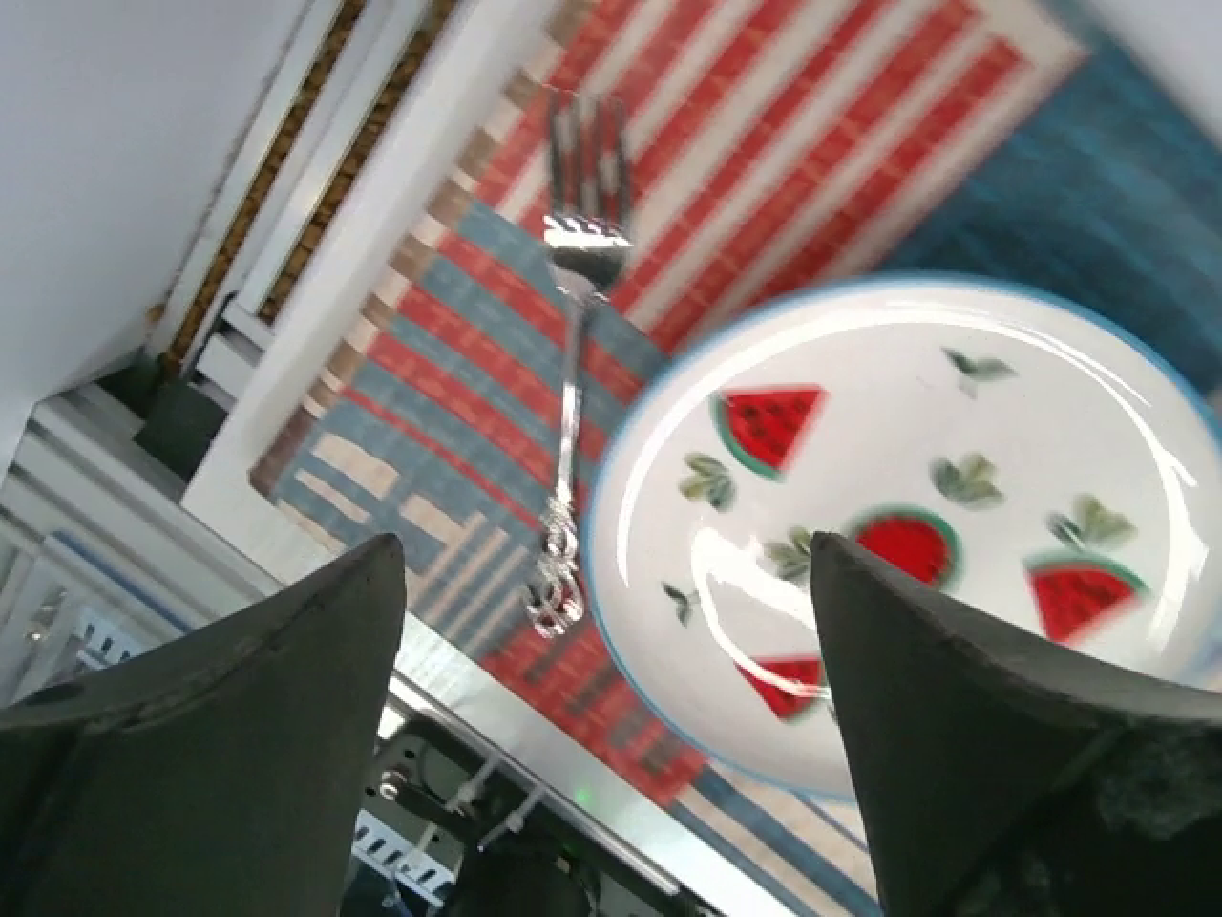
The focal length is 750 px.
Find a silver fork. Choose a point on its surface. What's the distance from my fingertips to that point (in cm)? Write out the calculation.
Where the fingertips would meet: at (605, 552), depth ≈ 14.9 cm
Silver fork: at (587, 239), depth ≈ 23.8 cm
Ahead = object depth - fingertip depth = 23.8 - 14.9 = 8.9 cm
Right of the fingertips ≈ -0.7 cm
Down from the fingertips ≈ -8.9 cm
Straight-line distance = sqrt(ahead^2 + right^2 + down^2) = sqrt(8.9^2 + (-0.7)^2 + (-8.9)^2) = 12.6 cm
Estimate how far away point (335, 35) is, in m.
0.279
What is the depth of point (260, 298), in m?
0.299
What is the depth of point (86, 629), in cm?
37.4
